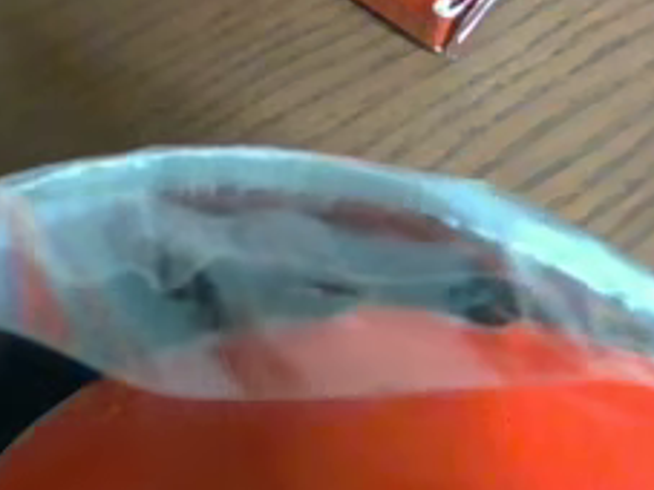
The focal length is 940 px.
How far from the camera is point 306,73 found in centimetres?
17.0

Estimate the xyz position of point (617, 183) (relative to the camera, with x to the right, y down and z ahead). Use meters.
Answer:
(0.050, -0.011, 0.181)

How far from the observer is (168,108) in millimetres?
159

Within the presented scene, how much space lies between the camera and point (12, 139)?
14.8cm

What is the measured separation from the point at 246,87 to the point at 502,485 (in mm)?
115

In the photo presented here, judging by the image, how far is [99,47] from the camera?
0.159 m

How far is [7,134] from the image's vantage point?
0.148 metres

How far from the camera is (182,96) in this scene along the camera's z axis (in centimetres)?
16.1

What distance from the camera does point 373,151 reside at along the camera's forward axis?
168mm

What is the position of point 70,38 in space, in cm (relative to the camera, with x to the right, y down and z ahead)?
(-4.4, -3.6, 15.8)

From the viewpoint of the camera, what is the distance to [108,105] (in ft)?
0.511

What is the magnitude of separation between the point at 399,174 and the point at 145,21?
0.169 ft

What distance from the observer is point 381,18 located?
0.587ft

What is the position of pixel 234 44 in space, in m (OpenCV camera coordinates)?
(-0.017, -0.036, 0.168)
